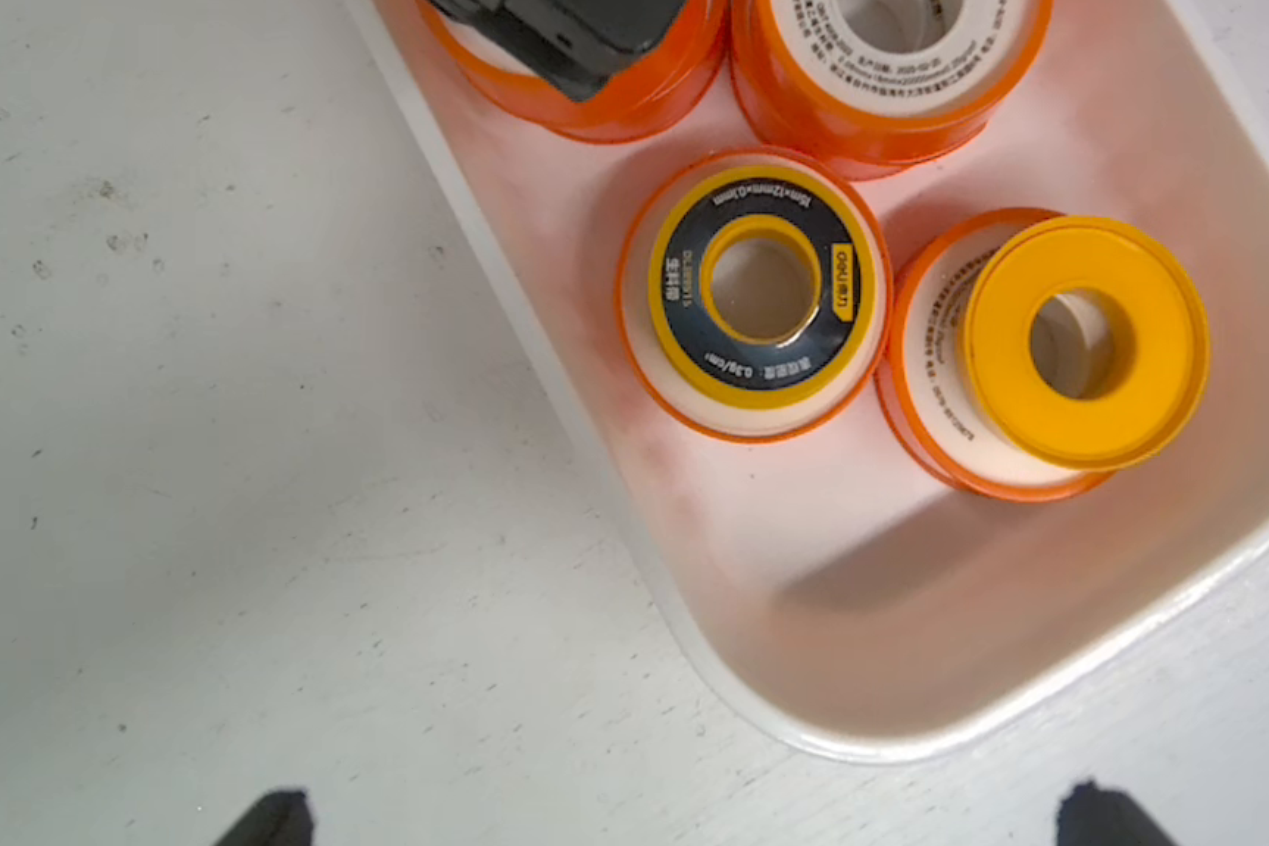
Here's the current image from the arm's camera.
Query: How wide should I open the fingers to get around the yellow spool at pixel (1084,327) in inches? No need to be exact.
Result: 2 inches
